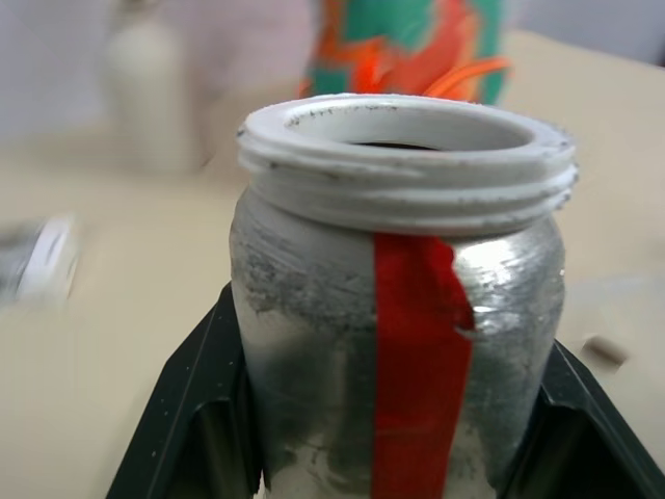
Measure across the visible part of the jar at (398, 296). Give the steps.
Physical size ≈ 4.9 cm
Edges: (234, 296), (562, 296)
Size in the image = 562 - 234 = 328 px
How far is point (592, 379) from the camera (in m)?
0.065
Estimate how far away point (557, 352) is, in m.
0.069
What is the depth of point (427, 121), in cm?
6.9
